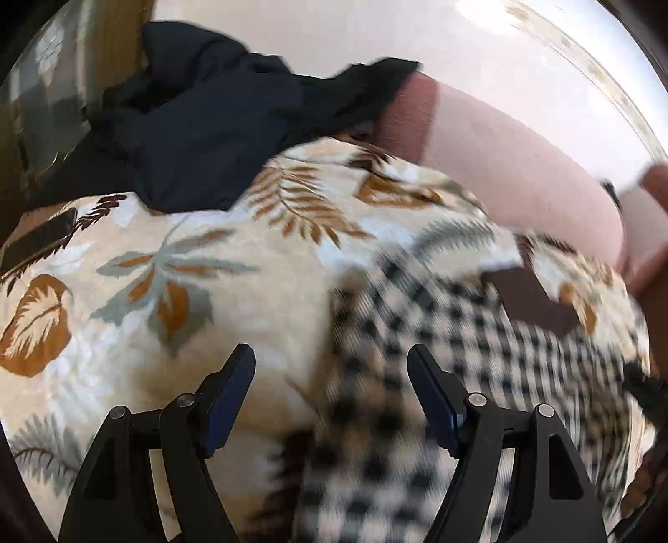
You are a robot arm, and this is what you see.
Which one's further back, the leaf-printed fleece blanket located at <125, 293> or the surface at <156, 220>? the surface at <156, 220>
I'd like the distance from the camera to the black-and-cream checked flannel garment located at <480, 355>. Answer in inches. 7 inches
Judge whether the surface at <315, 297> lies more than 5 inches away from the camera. yep
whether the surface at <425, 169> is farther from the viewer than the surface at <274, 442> yep
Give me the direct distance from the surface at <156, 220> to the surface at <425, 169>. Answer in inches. 16 inches
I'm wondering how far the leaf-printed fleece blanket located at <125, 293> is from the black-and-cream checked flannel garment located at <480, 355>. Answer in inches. 12 inches
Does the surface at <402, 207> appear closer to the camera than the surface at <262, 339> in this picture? nope
